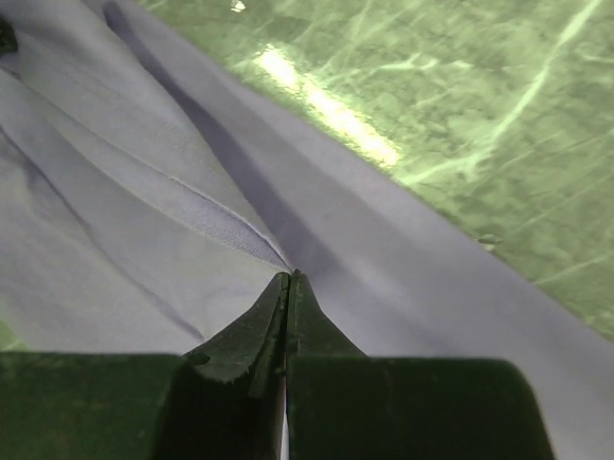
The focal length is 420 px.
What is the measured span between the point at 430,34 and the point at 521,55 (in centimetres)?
4.2

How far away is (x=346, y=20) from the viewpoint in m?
0.206

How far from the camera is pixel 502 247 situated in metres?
0.198

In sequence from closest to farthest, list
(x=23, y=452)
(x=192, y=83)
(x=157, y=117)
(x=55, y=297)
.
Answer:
(x=23, y=452)
(x=157, y=117)
(x=192, y=83)
(x=55, y=297)

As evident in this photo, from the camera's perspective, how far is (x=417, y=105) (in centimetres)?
20.1

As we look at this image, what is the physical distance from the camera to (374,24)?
203 millimetres

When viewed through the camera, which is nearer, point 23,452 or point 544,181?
point 23,452

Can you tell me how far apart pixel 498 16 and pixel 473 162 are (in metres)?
0.067

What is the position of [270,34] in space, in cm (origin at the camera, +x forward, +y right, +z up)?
(21.5, -1.9, 10.2)

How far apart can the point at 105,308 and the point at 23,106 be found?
13.3 centimetres

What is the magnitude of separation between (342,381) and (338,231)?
0.181 metres

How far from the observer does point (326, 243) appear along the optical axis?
0.702ft

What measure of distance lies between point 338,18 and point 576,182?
13.7cm

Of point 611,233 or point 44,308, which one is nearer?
point 611,233

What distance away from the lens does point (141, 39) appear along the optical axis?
0.232m

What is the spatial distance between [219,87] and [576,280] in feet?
0.661

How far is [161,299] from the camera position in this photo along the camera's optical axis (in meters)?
0.238

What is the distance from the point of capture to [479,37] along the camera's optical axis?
19.3 cm

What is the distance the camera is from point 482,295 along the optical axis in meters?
0.200

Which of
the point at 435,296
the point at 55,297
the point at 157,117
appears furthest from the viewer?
the point at 55,297

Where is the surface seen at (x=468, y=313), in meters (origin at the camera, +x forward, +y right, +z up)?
(0.201, 0.078, -0.041)

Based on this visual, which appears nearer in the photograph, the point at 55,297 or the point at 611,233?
the point at 611,233

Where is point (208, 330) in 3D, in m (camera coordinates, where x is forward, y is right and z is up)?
(0.230, -0.055, -0.056)
